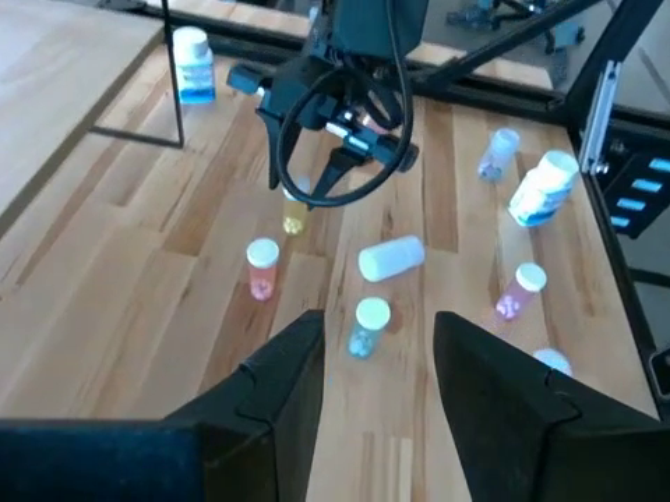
Comparing the surface at (443,102) and the surface at (53,350), the smaller distance from the camera belongs to the surface at (53,350).
The surface at (612,320) is at a depth of 46cm.
By my estimate, the surface at (585,271) is 50cm from the camera.
The surface at (443,102) and the surface at (612,320) are 39cm apart.
Of the surface at (637,335) and the surface at (658,225), the more remote from the camera is the surface at (658,225).
The camera depth at the surface at (468,247) is 50cm.
